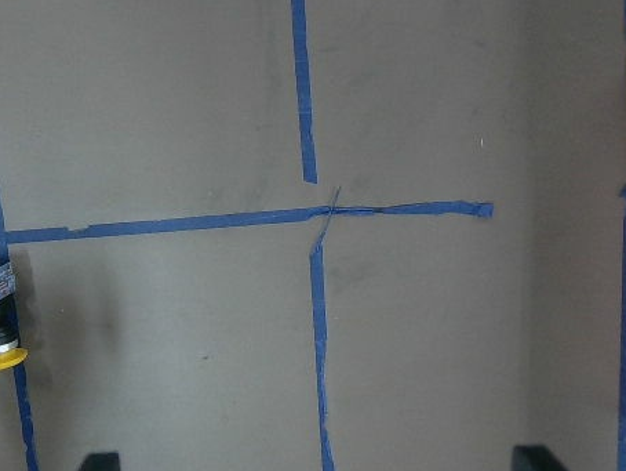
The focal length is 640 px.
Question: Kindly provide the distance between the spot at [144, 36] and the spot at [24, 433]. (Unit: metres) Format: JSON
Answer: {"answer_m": 0.330}

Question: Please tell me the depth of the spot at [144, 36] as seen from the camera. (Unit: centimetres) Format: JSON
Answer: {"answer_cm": 46.0}

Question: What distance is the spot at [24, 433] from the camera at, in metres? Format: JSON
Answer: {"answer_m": 0.507}

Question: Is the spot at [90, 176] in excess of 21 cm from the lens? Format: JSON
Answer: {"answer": true}

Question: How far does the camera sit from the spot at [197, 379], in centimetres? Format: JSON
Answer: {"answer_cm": 50.5}

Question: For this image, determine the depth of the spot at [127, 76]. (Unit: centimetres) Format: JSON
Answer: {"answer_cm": 46.4}

